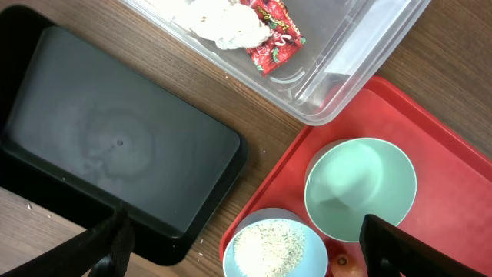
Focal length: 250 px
Q1. If I want the jaws centered on the red wrapper vertically in the wrist view, how far up or down do I go? (in centimeters) Use signs: + is down.
A1. -4.5

Q2. How far past the fingertips, in the pointing direction, is the bowl at <361, 178>? (in centimeters)
A2. 18.6

Q3. Left of the end effector or right of it, where's the black tray at <108, 143>?
A3. left

Q4. Say whether the arm needs to shift left or right to align with the red wrapper.
A4. right

Q5. How far forward of the tool tip is the red tray at <448, 220>, along the tool axis? (in centimeters)
A5. 17.6

Q6. What advance is still needed to bring the fingertips level with the black tray at <108, 143>? (in centimeters)
A6. 19.3

